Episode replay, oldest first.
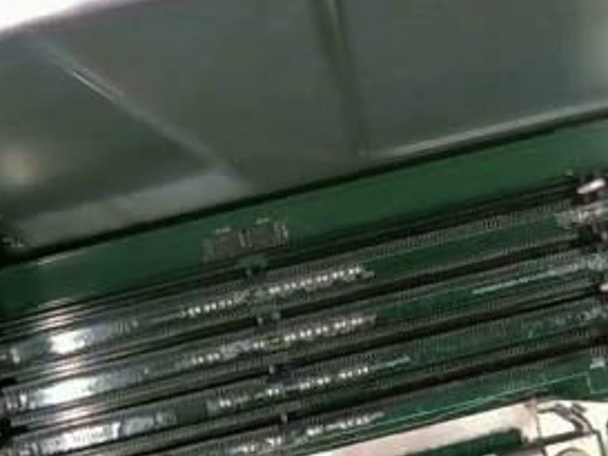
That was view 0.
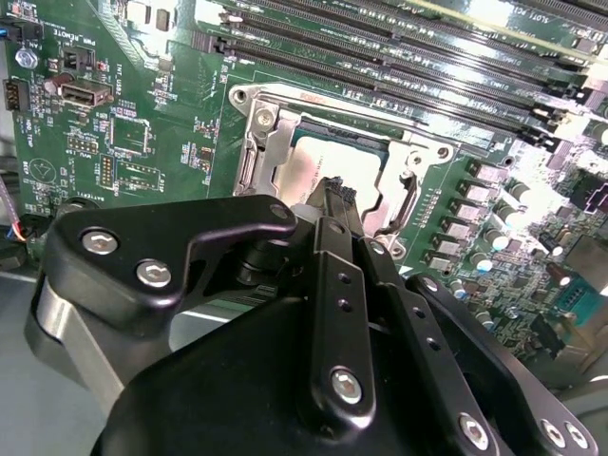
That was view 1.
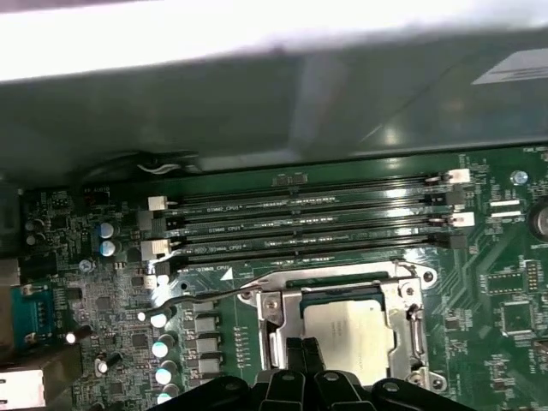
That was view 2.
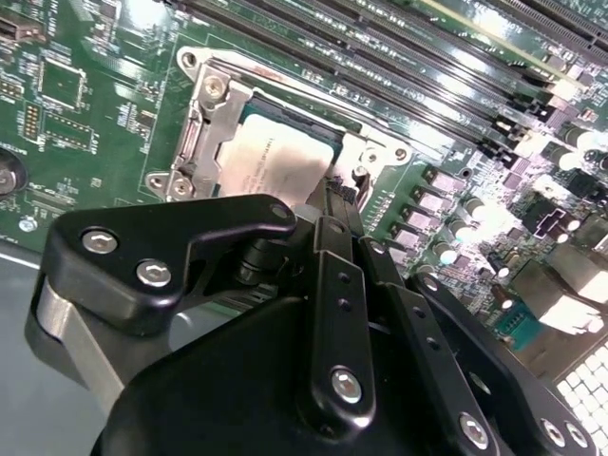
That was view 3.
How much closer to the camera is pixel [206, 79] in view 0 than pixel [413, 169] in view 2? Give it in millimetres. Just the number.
74

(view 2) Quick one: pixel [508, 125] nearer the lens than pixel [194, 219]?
yes

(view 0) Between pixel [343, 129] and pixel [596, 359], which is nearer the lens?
pixel [343, 129]

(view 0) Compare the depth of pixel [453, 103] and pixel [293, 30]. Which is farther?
pixel [453, 103]

